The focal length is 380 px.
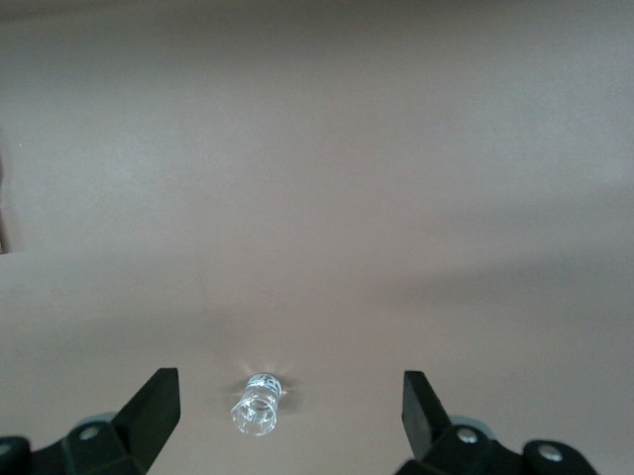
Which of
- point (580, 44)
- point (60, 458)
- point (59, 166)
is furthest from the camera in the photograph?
point (59, 166)

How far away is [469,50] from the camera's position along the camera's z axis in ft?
1.345

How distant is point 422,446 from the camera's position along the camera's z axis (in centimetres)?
11.9

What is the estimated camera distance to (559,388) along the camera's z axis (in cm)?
46.5

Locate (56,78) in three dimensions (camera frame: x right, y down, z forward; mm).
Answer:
(-301, -184, 435)

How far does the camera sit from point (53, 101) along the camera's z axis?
17.28 inches

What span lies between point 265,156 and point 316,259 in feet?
0.435

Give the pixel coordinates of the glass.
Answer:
(259,408)

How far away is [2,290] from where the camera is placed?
0.479m

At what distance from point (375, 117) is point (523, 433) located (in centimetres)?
42.9

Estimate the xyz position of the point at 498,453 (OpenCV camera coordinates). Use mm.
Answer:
(49, 58, 103)

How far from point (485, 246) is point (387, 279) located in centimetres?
11.9

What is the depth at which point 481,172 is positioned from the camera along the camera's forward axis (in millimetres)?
429

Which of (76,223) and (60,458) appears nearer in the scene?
(60,458)

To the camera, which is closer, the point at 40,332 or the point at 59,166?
the point at 59,166

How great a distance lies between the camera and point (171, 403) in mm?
143

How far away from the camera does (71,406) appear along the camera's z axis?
50.0 centimetres

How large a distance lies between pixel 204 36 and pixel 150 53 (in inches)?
2.57
